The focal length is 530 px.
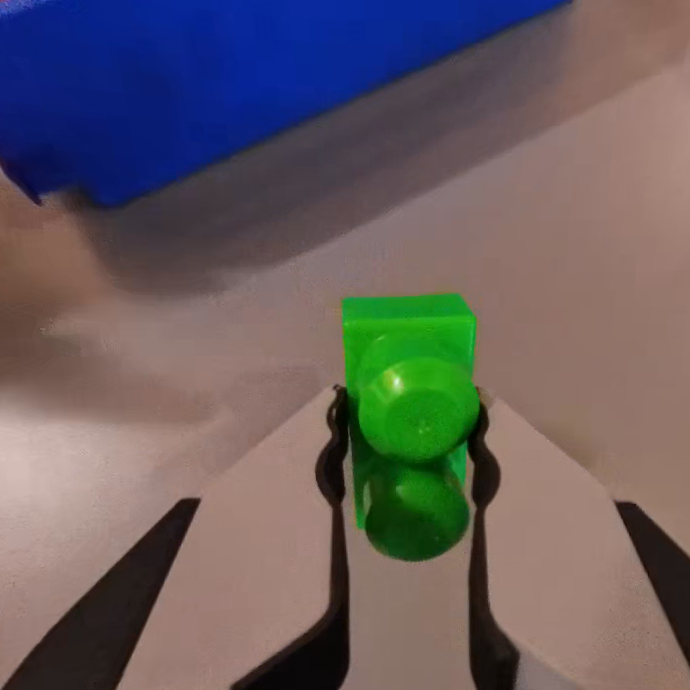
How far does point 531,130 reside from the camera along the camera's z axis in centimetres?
28.0

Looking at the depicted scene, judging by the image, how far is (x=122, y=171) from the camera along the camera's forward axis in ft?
0.800

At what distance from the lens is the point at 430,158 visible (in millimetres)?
276

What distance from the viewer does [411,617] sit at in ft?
0.675

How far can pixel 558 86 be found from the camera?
0.289 m

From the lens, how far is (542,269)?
0.256 metres

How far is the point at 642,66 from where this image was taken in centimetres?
29.3

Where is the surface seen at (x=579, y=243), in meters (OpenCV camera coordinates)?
(0.116, -0.048, 0.261)

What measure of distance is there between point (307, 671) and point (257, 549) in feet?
0.072

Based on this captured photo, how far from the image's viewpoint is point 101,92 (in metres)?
0.205

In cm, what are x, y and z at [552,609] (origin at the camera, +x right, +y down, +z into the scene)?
(2.9, 3.7, 6.5)

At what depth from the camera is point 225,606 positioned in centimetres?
7.1

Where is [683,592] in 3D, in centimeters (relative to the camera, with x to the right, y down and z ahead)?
(4.9, 3.5, 6.6)

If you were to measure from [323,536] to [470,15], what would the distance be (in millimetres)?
272

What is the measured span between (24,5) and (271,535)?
0.522 ft
